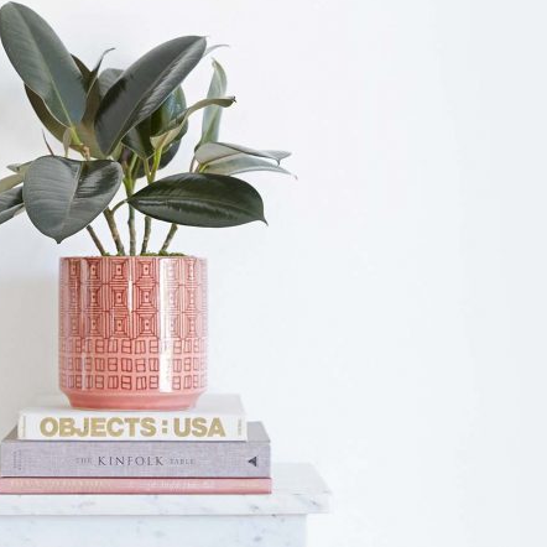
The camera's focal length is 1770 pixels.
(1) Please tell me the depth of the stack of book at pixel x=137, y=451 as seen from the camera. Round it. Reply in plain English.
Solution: Seen from the camera, the stack of book at pixel x=137, y=451 lies at a depth of 187 centimetres.
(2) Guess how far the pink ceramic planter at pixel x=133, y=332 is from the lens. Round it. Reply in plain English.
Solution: The pink ceramic planter at pixel x=133, y=332 sits 190 centimetres from the camera.
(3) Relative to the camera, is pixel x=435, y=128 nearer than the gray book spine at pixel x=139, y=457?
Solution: No.
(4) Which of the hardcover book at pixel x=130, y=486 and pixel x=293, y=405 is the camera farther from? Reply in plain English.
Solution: In terms of distance to the camera, between the hardcover book at pixel x=130, y=486 and pixel x=293, y=405 the larger belongs to pixel x=293, y=405.
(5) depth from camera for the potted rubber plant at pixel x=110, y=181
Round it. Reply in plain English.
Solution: Seen from the camera, the potted rubber plant at pixel x=110, y=181 lies at a depth of 181 centimetres.
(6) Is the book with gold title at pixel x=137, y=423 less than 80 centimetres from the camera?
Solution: No.
